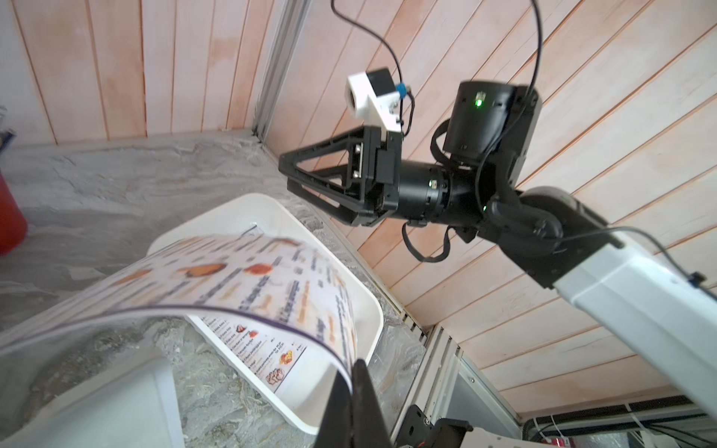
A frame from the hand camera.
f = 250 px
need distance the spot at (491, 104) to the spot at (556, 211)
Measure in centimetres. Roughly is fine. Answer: Approx. 10 centimetres.
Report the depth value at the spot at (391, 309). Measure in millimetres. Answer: Approx. 599 millimetres.
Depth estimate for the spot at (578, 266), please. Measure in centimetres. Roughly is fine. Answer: Approx. 19 centimetres.
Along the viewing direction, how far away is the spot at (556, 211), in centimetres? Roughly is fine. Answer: Approx. 20 centimetres.
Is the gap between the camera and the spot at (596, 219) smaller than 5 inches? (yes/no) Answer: No.
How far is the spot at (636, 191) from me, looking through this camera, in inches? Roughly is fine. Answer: Approx. 15 inches.
